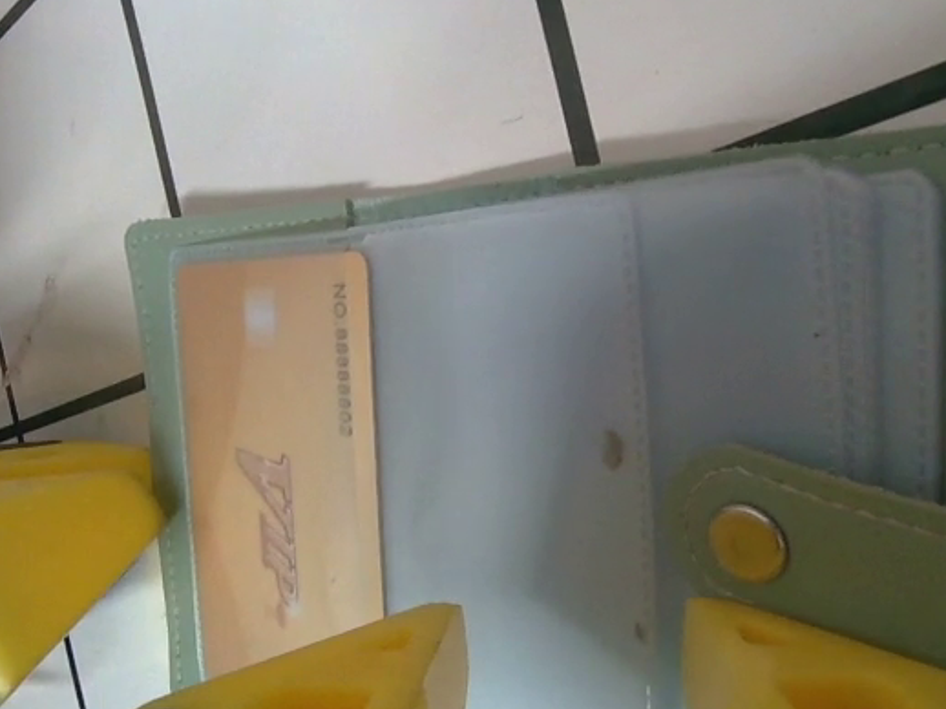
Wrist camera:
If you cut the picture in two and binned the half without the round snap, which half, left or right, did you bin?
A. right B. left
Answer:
B. left
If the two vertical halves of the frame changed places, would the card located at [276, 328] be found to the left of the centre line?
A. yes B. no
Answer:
B. no
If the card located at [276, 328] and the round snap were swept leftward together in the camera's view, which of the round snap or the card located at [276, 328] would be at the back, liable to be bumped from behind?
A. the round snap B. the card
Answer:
A. the round snap
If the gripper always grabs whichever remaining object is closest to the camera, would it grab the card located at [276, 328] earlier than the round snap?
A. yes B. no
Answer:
B. no
